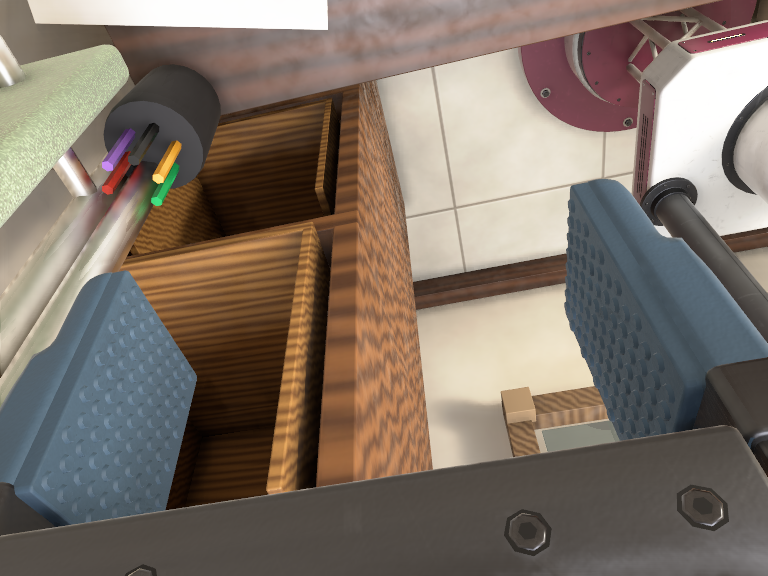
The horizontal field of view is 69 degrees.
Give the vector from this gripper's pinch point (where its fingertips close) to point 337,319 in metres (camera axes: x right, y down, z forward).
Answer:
(-0.039, 0.029, 0.411)

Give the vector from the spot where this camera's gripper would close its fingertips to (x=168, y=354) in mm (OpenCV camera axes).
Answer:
(-46, 15, 2)

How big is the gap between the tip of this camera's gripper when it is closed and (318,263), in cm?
51.9

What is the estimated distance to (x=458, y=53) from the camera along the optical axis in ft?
2.28

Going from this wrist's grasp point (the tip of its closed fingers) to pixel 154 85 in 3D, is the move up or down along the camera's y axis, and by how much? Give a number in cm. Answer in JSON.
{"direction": "up", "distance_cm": 22.4}

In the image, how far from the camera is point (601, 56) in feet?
4.27

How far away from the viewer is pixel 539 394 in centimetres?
155.2

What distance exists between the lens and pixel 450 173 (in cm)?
166.8

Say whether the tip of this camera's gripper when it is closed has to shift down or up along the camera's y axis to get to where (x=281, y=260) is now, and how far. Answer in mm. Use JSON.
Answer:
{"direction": "up", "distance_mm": 34}

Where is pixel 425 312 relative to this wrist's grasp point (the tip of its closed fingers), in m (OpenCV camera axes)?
(0.145, 0.082, 1.762)

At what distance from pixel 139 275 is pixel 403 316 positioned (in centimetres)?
47.4

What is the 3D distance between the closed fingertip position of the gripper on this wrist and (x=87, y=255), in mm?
452

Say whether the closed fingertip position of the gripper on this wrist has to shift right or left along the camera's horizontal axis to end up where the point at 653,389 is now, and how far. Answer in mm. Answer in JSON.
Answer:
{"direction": "right", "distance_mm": 48}

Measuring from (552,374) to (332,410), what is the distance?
1.25 meters

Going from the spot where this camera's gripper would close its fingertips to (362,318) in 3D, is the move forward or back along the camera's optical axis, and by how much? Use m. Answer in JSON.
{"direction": "forward", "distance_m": 0.438}

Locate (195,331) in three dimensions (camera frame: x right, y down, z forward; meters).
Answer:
(-0.250, 0.058, 0.747)

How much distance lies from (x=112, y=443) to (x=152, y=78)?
2.094ft

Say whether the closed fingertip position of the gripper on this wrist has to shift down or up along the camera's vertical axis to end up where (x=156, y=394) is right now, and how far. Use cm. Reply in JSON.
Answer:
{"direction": "down", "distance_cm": 2.3}

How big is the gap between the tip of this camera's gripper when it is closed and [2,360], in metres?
0.42

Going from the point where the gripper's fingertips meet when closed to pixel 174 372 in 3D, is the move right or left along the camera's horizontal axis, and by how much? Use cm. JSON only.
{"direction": "left", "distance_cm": 4.5}
